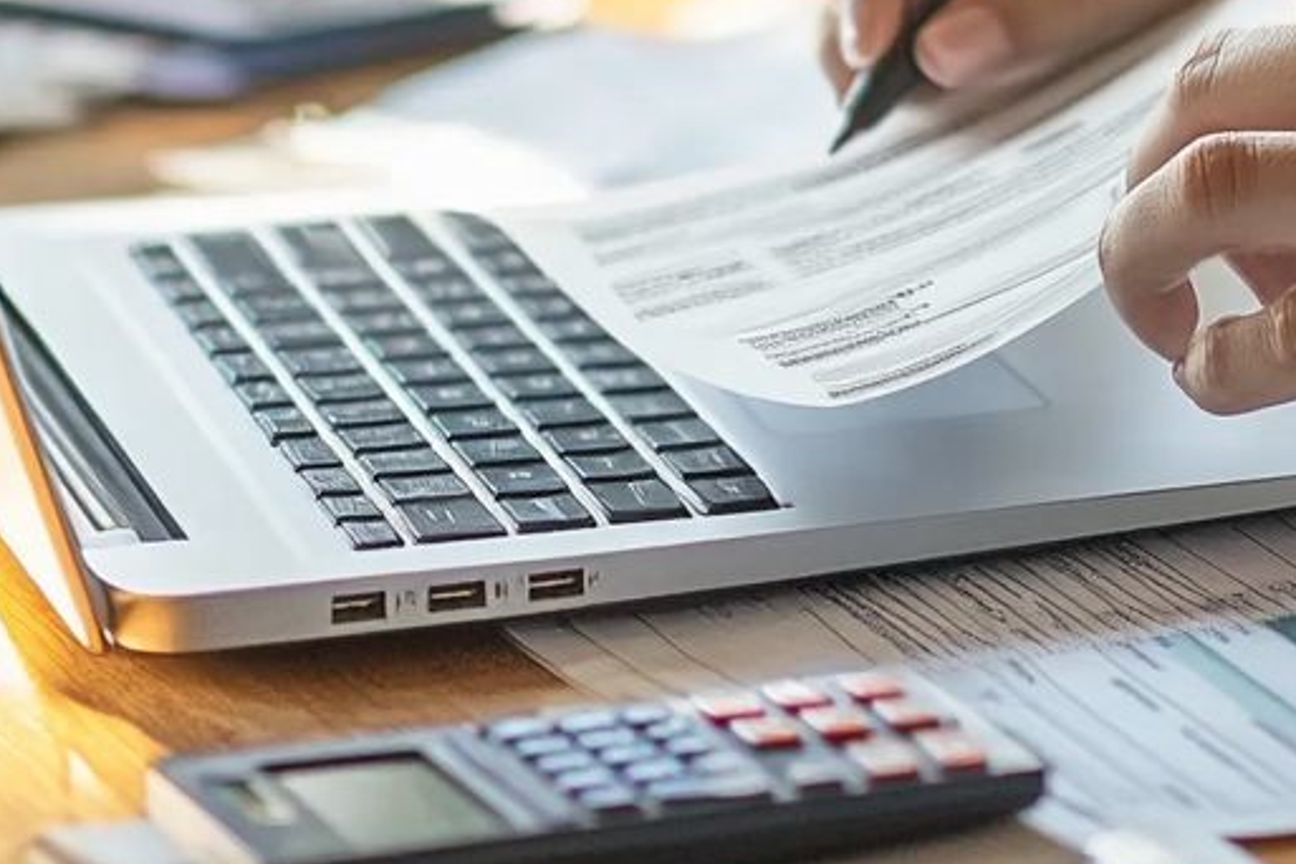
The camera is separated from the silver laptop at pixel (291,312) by 1.093 m.
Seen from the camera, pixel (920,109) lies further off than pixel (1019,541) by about 0.169 m.
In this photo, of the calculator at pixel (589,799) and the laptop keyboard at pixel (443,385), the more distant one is the laptop keyboard.
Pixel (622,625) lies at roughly 0.979 m from the camera.
